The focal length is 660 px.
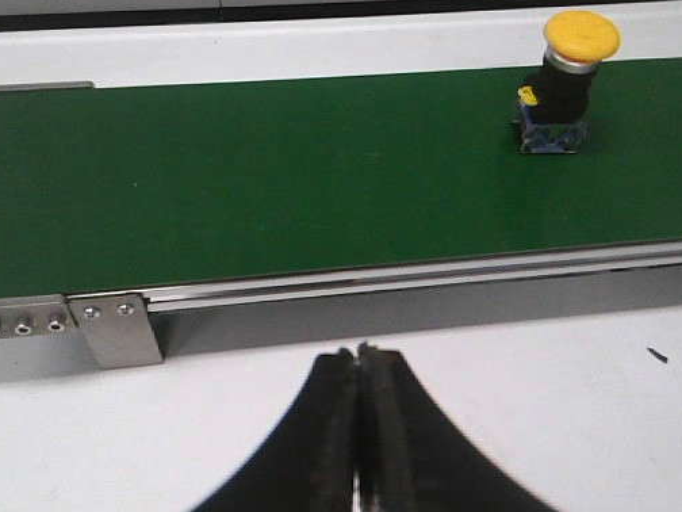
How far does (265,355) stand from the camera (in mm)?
383

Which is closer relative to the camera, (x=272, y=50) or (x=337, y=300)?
(x=337, y=300)

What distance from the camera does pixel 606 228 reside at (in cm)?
35.5

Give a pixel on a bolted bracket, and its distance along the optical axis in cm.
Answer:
[117, 329], 34.1 cm

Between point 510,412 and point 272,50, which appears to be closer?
point 510,412

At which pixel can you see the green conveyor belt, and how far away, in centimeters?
[260, 179], 36.9 centimeters

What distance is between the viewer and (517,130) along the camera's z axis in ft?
1.308

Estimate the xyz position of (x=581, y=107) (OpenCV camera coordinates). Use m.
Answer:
(0.135, -0.083, 0.371)

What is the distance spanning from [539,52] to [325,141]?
273mm

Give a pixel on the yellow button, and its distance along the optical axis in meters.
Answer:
[569,81], 0.356 meters

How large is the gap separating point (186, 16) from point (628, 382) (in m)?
0.448

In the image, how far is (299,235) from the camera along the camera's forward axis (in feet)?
1.134

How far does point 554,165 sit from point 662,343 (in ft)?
0.416

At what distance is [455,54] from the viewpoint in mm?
558

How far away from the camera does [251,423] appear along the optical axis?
358mm

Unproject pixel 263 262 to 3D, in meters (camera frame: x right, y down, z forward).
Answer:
(-0.039, 0.003, 0.335)

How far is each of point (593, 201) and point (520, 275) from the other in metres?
0.060

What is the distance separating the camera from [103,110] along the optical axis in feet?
1.304

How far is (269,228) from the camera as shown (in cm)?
34.8

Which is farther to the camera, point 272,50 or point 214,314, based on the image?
point 272,50

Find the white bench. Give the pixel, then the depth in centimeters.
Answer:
(624, 423), 36.7 centimeters
